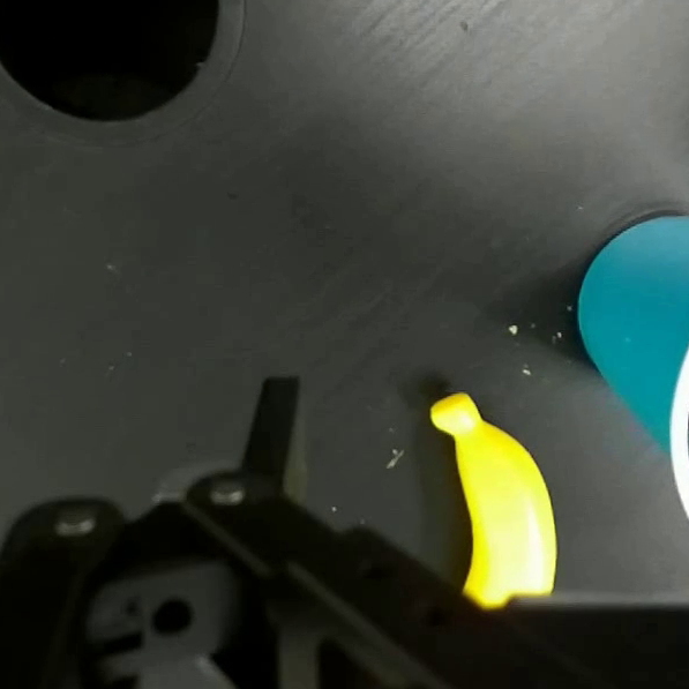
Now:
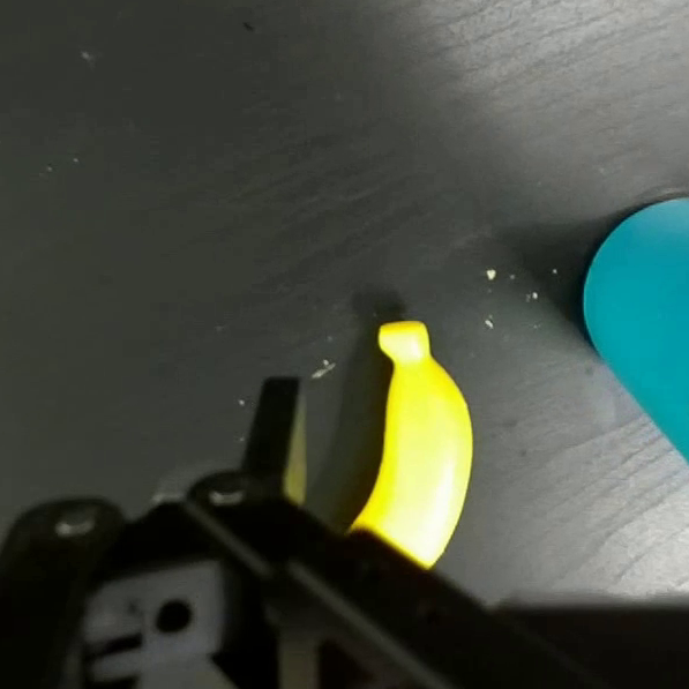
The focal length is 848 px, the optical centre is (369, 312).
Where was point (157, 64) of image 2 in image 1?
[169, 252]
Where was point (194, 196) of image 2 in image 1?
[235, 349]
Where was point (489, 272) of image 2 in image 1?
[512, 329]
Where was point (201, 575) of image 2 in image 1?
on the gripper
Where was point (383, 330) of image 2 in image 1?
[434, 409]
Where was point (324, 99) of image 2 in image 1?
[318, 232]
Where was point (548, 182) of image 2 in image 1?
[537, 234]
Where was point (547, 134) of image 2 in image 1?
[521, 194]
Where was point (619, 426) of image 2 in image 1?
hidden
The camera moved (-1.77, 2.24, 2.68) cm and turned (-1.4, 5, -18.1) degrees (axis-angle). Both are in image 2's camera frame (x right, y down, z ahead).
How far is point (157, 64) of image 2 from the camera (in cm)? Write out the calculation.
Match in image 1: (169, 252)
Lens distortion: small
With the camera's turn undone = (169, 252) rotated by (1.4, -5, 18.1) degrees = (123, 157)
Shift in y = 157 - 64 = 93 px
Pixels from centre = 157 - 312 = -155 px
Depth = (focal length · move down - pixels from centre · move ahead) / shift = (848 · 2.24 - (-155) · 2.68) / 93 = (1899.52 - (-415.4)) / 93 = 2314.92 / 93 = 24.9 cm
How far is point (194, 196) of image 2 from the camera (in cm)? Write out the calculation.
Match in image 1: (235, 349)
Lens distortion: small
With the camera's turn undone = (235, 349) rotated by (1.4, -5, 18.1) degrees = (157, 273)
Shift in y = 273 - 196 = 77 px
Pixels from centre = 273 - 312 = -39 px
Depth = (focal length · move down - pixels from centre · move ahead) / shift = (848 · 2.24 - (-39) · 2.68) / 77 = (1899.52 - (-104.52)) / 77 = 2004.04 / 77 = 26.0 cm
